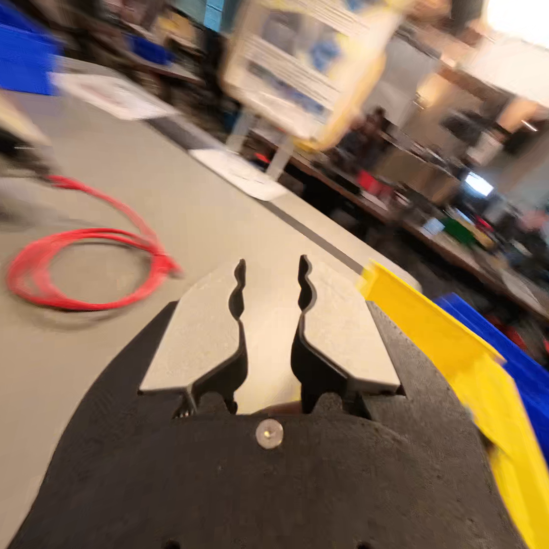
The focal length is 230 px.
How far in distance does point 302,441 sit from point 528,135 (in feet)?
25.966

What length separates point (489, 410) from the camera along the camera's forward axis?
278 millimetres

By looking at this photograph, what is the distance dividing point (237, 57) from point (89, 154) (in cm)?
43.5

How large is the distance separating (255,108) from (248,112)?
0.042 metres

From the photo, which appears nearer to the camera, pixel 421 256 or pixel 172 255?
pixel 172 255

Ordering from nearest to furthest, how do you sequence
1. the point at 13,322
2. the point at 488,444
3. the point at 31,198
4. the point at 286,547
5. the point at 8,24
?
the point at 286,547 < the point at 13,322 < the point at 488,444 < the point at 31,198 < the point at 8,24

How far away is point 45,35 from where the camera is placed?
44.8 centimetres

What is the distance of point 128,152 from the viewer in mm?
477

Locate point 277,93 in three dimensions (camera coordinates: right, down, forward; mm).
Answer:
(8, -441, 563)

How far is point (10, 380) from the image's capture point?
0.588 feet

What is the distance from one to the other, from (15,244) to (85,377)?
0.593 feet

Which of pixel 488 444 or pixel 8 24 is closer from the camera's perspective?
pixel 488 444

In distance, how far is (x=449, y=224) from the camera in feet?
6.086

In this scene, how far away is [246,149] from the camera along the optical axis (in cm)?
295.2

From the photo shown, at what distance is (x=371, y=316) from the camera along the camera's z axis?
86mm

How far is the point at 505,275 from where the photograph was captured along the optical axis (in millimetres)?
1714

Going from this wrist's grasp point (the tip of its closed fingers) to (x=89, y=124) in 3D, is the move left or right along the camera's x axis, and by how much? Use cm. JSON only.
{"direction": "left", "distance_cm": 39.3}

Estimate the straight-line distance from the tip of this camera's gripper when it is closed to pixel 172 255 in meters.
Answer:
0.244

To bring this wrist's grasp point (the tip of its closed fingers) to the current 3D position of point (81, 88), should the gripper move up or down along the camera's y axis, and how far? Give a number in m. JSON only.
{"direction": "up", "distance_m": 0.466}

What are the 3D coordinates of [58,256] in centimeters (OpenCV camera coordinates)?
(-24.7, -2.1, 26.4)

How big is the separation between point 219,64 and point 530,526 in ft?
14.832

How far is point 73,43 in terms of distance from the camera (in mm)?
1693

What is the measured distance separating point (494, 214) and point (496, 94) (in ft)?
12.276

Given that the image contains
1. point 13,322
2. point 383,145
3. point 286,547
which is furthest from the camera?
point 383,145

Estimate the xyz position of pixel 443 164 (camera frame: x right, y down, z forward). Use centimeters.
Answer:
(213.9, -139.4, 291.2)

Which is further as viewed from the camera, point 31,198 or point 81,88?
point 81,88

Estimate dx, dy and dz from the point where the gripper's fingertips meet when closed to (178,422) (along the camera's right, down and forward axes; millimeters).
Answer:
(-21, 42, -92)
